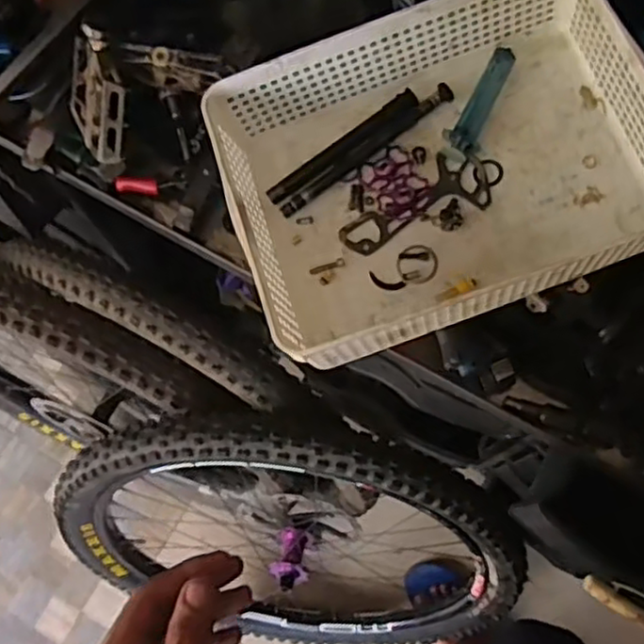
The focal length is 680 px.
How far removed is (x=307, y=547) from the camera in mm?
1118

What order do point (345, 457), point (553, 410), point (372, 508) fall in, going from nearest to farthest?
point (553, 410), point (345, 457), point (372, 508)

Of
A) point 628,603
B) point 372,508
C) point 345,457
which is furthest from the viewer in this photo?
point 372,508

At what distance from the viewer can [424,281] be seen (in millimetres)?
552

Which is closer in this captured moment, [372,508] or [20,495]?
[372,508]

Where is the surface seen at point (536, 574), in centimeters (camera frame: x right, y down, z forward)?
(40.5, 47.4, 127.2)

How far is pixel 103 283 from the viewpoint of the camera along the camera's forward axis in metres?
0.83

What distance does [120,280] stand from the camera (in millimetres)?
835

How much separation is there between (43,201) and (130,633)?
67.2 cm

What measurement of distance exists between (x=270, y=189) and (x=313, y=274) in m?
0.09

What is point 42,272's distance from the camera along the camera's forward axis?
869mm

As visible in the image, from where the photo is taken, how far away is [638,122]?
50.7 cm

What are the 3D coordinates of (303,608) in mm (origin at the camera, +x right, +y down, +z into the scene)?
(-27, 515, 1279)

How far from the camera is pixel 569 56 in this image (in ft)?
1.88

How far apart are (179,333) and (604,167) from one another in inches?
19.71

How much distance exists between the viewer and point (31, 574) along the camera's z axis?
4.618 ft

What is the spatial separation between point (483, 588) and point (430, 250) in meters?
0.67

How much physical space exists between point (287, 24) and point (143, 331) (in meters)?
0.38

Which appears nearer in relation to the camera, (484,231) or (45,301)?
(484,231)

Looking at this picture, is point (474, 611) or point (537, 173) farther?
point (474, 611)

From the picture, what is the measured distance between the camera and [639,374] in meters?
0.56

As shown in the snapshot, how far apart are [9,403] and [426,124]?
3.334ft

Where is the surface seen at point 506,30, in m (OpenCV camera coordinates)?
(0.161, -0.255, 0.565)
